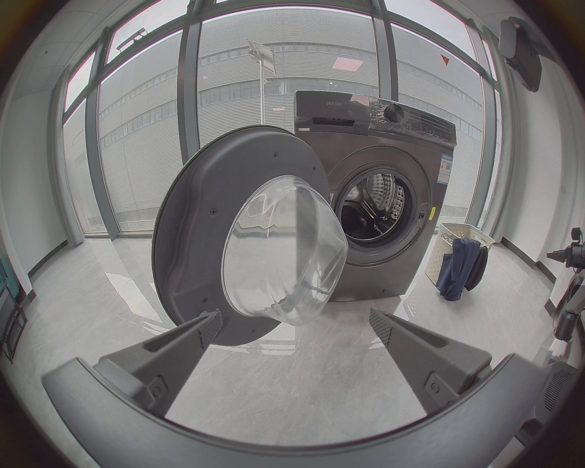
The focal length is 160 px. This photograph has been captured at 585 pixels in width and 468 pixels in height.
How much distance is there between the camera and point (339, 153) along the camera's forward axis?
42.6cm

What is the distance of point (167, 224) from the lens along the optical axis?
0.483ft

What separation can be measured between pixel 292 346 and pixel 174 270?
1.901 feet

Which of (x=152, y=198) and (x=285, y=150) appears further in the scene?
(x=152, y=198)

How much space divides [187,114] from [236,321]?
4.477 ft

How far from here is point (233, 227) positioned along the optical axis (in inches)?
8.01

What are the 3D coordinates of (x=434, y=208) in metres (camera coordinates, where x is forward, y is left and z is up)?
(0.485, -0.551, 0.096)

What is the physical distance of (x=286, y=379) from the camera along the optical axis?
43.0 centimetres

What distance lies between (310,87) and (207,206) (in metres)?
1.236

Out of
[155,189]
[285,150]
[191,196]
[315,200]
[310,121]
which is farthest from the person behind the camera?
[155,189]

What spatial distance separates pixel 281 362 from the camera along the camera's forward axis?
1.600 ft

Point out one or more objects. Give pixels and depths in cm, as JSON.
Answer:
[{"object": "open door", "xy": [243, 231], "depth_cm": 21.7}]

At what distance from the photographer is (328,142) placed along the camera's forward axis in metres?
0.414

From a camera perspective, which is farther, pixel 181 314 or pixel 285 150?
pixel 285 150

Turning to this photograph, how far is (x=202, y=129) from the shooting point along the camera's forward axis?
1011 millimetres

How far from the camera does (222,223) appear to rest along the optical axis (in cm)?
18.8

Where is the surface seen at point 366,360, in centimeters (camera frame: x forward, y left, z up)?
(46.9, -28.2, -48.8)

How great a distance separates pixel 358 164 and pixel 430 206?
1.143 ft
